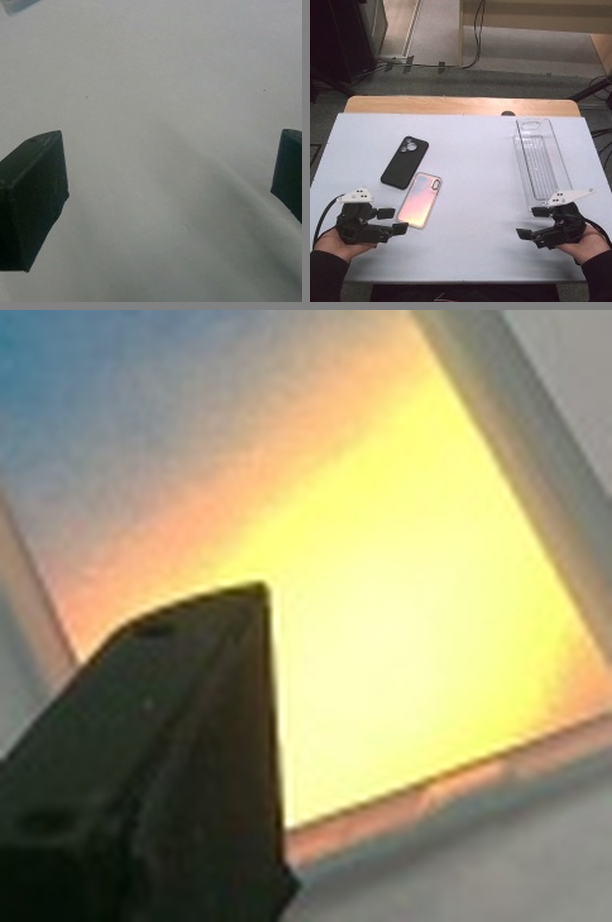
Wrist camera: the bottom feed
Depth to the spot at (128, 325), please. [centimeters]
Estimated at 17.9 centimeters.
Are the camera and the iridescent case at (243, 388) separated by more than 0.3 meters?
Nope
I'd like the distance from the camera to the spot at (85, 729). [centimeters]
I'd estimate 8.4 centimeters.
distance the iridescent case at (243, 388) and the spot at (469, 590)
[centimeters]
It comes to 3.9 centimeters.
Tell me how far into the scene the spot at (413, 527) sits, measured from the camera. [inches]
Around 6.9 inches.
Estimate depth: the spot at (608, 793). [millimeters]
Its depth is about 162 millimeters.
